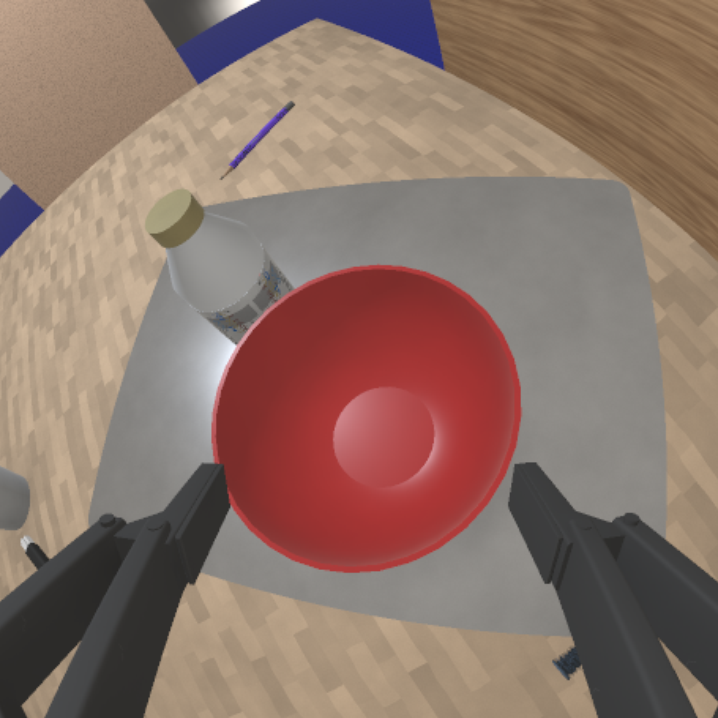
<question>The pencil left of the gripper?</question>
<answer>Yes</answer>
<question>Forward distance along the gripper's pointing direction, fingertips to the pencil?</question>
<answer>37.3 centimetres.</answer>
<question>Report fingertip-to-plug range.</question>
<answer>37.1 centimetres in a straight line.</answer>
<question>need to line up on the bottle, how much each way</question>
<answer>It needs 8.0 centimetres to the left and 6.8 centimetres up.</answer>
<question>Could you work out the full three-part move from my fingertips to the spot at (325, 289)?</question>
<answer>2.5 centimetres to the left, 4.9 centimetres up and 13.7 centimetres forward to reach the spot at (325, 289).</answer>
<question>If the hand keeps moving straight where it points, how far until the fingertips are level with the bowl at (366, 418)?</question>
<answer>13.7 centimetres along the approach axis.</answer>
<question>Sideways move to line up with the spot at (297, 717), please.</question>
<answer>Approximately 4.7 centimetres to the left.</answer>
